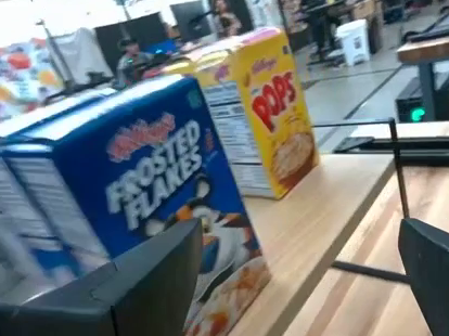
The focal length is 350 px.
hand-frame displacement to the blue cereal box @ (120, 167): 6.7 centimetres left; 1.3 centimetres up; 2.7 centimetres forward.
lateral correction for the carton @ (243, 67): Left.
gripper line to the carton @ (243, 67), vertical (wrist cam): 4.1 centimetres up.
